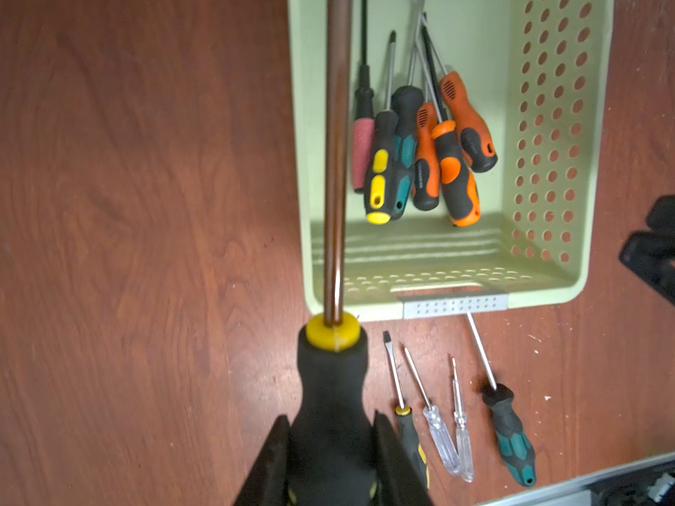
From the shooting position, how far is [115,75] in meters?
0.23

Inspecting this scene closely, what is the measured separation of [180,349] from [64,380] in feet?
0.31

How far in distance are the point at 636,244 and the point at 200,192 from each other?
0.930 ft

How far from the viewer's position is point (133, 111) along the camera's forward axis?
0.761 ft

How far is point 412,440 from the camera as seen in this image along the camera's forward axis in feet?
0.95

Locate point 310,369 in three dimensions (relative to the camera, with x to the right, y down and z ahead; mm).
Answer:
(-7, 29, 79)

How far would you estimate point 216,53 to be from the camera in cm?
23.7

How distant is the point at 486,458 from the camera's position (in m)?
0.33

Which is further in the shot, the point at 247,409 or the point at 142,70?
the point at 247,409

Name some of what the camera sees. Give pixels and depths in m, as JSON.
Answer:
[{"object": "screwdriver", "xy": [330, 377], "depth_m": 0.078}]

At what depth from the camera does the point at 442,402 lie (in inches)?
12.25

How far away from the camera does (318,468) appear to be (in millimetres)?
78

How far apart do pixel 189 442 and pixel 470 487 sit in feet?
1.00

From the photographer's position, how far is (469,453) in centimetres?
31.2

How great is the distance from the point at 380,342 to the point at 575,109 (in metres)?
0.24

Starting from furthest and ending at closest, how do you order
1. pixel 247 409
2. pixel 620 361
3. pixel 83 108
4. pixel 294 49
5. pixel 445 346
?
pixel 620 361, pixel 445 346, pixel 247 409, pixel 83 108, pixel 294 49

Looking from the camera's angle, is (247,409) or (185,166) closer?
(185,166)

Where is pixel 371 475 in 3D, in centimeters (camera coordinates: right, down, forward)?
(0.9, 5.8, 8.1)
